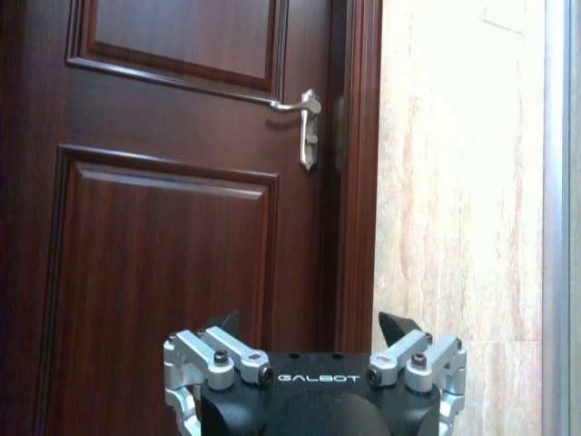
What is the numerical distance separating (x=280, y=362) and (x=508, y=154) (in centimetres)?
82.0

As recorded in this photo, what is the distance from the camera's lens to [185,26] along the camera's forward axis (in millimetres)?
648

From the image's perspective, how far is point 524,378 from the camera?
703mm

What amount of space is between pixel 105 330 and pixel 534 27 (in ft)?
3.84

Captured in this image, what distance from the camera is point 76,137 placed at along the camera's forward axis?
23.05 inches

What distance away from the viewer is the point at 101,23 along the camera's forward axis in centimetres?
60.4

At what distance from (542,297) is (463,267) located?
237mm

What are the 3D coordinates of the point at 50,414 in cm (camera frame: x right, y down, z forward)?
(-47.6, 27.7, 56.1)

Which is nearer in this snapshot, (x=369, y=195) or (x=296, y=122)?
(x=369, y=195)

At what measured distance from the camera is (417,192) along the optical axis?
26.08 inches

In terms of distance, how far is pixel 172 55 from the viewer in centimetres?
63.8

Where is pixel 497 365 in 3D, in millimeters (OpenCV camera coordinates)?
(467, 251, 686)

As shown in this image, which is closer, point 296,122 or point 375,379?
point 375,379

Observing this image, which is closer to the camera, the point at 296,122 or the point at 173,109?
the point at 173,109

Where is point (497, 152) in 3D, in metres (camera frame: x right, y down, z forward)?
(0.492, -0.130, 0.723)

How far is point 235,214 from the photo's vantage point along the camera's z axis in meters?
0.66

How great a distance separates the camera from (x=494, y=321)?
69.1cm

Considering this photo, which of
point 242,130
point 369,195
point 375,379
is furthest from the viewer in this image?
point 242,130

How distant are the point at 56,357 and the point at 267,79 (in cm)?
61.4

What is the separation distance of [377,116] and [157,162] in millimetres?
474

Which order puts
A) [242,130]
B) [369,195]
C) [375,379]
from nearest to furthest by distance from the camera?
[375,379] → [369,195] → [242,130]

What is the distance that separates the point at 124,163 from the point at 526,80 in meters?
0.98

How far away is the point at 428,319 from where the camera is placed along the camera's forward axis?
2.135ft
